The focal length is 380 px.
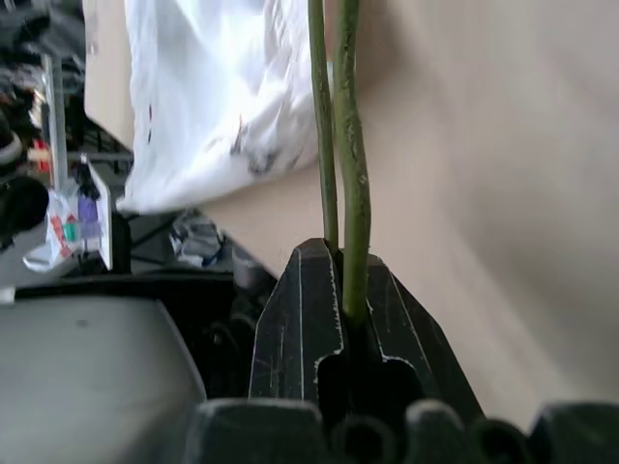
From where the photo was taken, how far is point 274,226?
8.16 inches

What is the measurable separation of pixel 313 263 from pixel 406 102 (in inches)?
3.43

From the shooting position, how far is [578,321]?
104 mm

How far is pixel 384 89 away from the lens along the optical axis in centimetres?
14.0

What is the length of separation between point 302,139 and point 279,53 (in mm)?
36

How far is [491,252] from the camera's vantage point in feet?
0.395

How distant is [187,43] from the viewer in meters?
0.267

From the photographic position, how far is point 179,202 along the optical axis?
28.2cm

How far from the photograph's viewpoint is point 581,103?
99mm

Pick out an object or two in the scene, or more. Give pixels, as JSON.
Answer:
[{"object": "wire", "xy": [354, 193]}]

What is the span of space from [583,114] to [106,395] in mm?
275

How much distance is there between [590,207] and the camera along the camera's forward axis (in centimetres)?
10.0

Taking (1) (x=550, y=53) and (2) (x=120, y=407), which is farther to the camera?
(2) (x=120, y=407)

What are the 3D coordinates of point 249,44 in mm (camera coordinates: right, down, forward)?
(-27, -91, 186)

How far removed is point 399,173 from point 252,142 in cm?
6.6

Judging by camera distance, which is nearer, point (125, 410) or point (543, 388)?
point (543, 388)

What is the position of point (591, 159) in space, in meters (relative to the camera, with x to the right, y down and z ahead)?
(0.075, -0.018, 0.099)
